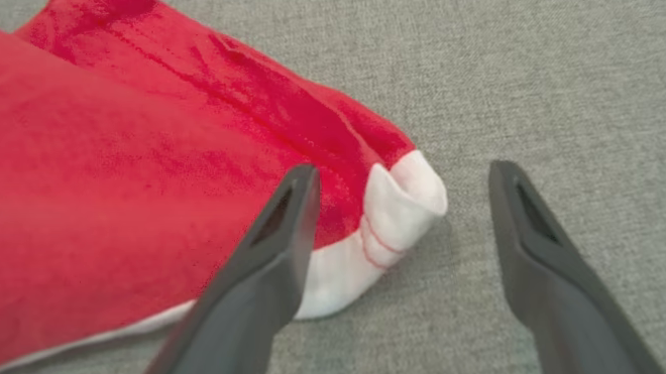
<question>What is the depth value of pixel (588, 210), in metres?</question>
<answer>Depth: 0.117 metres.</answer>
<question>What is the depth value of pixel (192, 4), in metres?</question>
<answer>Depth: 0.173 metres.</answer>
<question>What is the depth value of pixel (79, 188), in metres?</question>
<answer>Depth: 0.131 metres.</answer>
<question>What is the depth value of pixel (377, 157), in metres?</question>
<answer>Depth: 0.122 metres.</answer>
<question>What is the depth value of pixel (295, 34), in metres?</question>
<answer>Depth: 0.158 metres.</answer>
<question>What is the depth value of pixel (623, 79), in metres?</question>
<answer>Depth: 0.133 metres.</answer>
